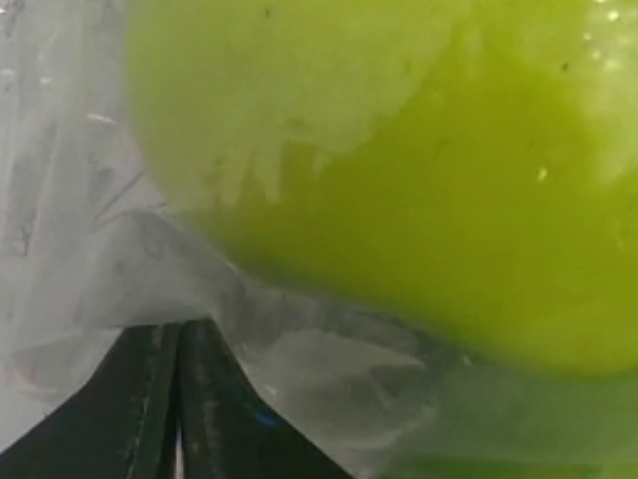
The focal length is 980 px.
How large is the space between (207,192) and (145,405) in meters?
0.024

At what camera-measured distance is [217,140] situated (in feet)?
0.337

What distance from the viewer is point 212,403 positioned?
102 millimetres

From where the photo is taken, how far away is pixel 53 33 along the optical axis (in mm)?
143

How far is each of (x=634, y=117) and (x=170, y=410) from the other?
0.181 ft

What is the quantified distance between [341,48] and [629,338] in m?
0.044

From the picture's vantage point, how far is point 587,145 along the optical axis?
0.098m

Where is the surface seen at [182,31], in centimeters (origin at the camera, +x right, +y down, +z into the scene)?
(-1.5, -2.2, 10.2)

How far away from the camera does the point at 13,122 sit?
149 millimetres

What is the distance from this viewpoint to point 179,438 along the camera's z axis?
0.346 ft

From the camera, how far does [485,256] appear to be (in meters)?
0.103

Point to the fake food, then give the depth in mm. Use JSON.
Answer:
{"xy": [480, 33], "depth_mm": 95}

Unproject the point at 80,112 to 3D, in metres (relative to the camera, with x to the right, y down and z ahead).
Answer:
(-0.037, -0.020, 0.147)

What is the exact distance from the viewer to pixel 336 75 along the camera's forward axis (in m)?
0.098
